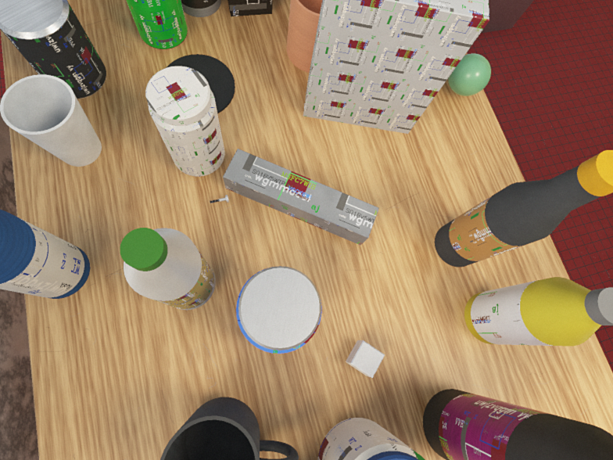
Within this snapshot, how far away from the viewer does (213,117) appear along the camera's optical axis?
0.383 m

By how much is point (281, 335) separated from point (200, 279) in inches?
3.63

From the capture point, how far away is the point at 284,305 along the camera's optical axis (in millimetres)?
328

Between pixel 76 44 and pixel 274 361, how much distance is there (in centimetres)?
42.6

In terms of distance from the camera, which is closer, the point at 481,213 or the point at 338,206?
the point at 481,213

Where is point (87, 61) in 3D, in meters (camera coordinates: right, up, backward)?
(-0.266, 0.205, -0.449)

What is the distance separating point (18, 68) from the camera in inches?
19.23

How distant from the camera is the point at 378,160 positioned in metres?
0.513

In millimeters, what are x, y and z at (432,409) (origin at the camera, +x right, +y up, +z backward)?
(140, -200, -413)

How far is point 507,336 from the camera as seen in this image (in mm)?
398

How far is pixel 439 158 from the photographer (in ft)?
1.724

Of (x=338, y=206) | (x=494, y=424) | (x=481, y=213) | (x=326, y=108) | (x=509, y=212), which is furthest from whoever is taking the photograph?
(x=326, y=108)

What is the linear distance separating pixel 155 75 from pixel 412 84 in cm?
28.0

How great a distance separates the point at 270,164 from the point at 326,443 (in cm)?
31.6

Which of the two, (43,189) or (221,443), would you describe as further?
(43,189)

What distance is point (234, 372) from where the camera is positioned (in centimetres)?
41.6

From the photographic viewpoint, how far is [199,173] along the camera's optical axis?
46.1 centimetres
